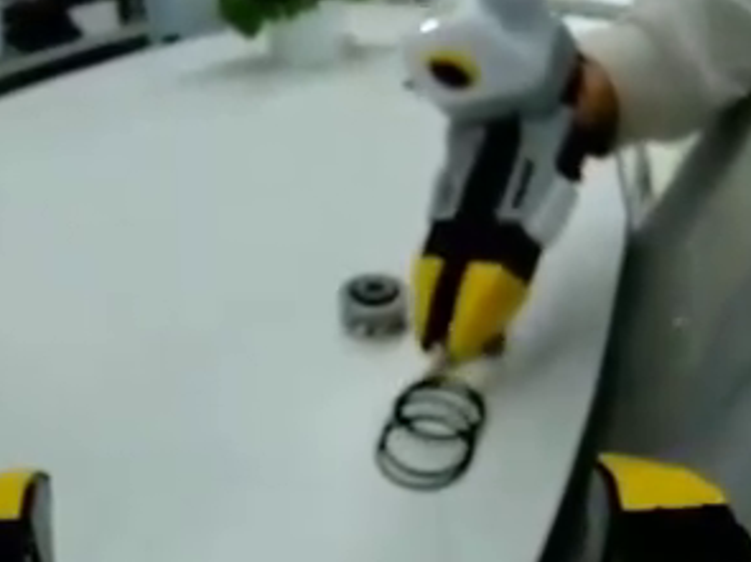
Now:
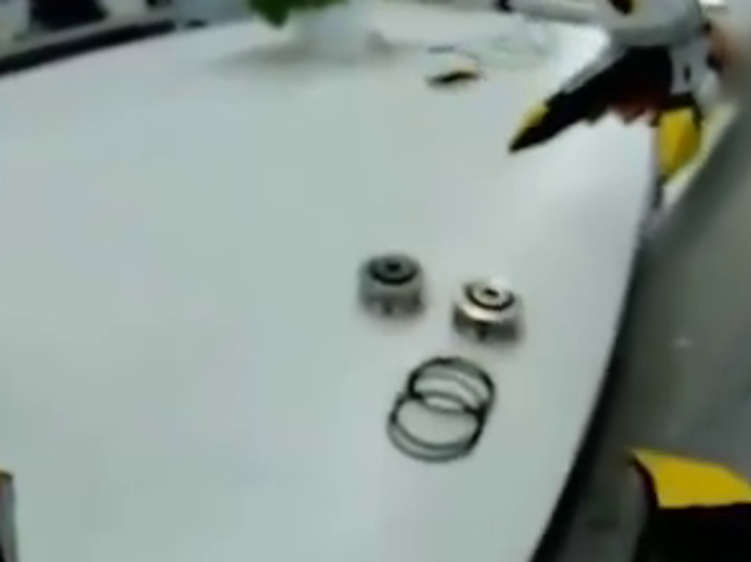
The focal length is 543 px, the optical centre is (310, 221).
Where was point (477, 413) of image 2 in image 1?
[467, 436]
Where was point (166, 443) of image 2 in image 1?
[154, 485]
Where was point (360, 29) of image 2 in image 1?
[332, 34]
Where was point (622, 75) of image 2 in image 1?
moved
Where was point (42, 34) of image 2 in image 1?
[17, 58]
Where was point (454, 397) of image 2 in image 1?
[443, 421]
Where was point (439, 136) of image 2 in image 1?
[417, 142]
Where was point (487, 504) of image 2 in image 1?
[481, 530]
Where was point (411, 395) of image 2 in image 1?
[398, 421]
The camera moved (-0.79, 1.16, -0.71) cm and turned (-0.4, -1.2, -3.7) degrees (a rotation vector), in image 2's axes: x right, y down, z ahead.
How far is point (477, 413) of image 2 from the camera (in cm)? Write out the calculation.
In image 1: (467, 436)
Lens distortion: too large to triangulate
Estimated depth ≈ 23.7 cm
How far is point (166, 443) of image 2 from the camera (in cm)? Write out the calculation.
In image 1: (154, 485)
Lens distortion: too large to triangulate
Estimated depth ≈ 22.6 cm
